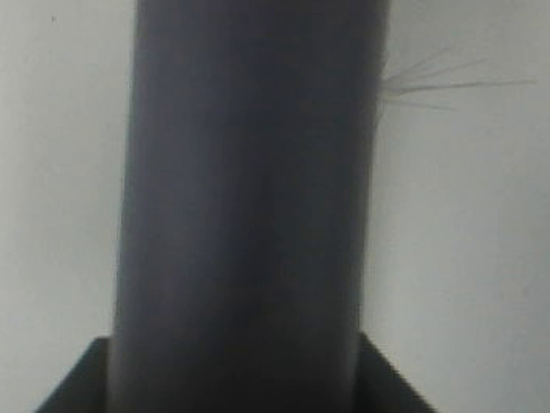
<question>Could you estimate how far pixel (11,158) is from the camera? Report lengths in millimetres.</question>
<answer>190 millimetres.</answer>
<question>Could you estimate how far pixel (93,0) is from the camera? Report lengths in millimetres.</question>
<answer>187 millimetres.</answer>
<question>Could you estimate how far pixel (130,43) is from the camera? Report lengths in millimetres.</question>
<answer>190 millimetres.</answer>
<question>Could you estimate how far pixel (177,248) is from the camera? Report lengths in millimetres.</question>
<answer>96 millimetres.</answer>
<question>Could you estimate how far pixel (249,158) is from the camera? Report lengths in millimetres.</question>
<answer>95 millimetres.</answer>
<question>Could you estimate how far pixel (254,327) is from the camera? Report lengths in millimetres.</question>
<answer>94 millimetres.</answer>
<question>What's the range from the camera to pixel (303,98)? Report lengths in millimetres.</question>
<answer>97 millimetres.</answer>
